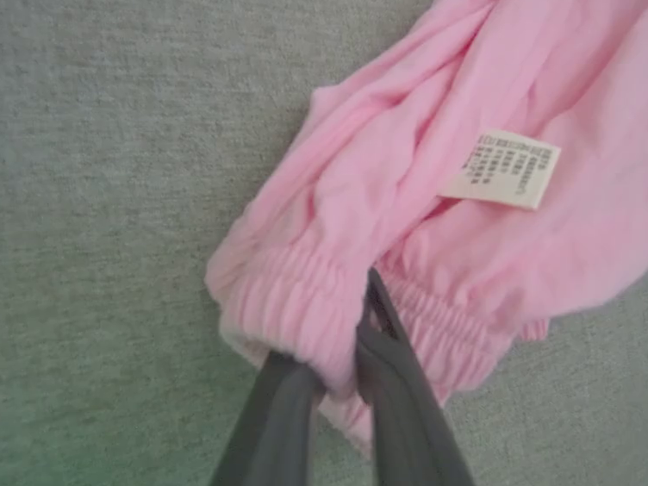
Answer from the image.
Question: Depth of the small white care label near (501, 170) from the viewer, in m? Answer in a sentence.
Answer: Relative to the camera, the small white care label near (501, 170) sits at a depth of 0.111 m.

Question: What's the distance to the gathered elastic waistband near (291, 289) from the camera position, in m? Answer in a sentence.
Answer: Judging by eye, the gathered elastic waistband near (291, 289) is 0.078 m from the camera.

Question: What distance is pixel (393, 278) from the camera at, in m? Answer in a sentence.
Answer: The depth of pixel (393, 278) is 0.106 m.

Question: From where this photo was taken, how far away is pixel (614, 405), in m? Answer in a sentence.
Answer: In this image, the depth of pixel (614, 405) is roughly 0.169 m.

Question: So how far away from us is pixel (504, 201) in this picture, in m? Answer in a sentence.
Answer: Pixel (504, 201) sits 0.108 m from the camera.

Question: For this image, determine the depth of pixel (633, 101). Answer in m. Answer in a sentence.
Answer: The distance from the camera to pixel (633, 101) is 0.135 m.

